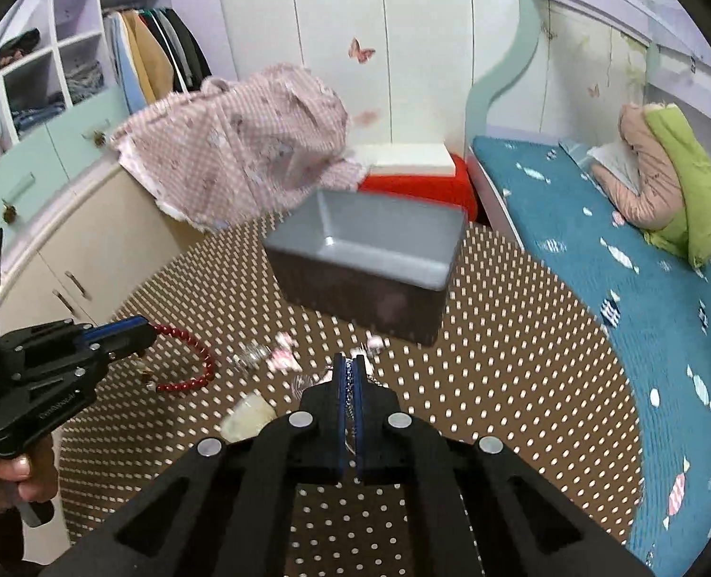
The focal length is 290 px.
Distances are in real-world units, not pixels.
(1) Please compute the straight-line distance between the spot at <278, 128> and the spot at <174, 452>.
Solution: 91.3 cm
(2) Does the spot at <279, 175> or the spot at <283, 290> sit farther from the camera?
Solution: the spot at <279, 175>
(3) From where the camera is, is the spot at <325, 252> the more distant one compared to the spot at <278, 128>? (Y/N)
Solution: N
(4) Which sits further from the lens, the spot at <174, 452> or the spot at <513, 274>?
Solution: the spot at <513, 274>
(5) Find the depth of the spot at <381, 318>.
Solution: 22.0 cm
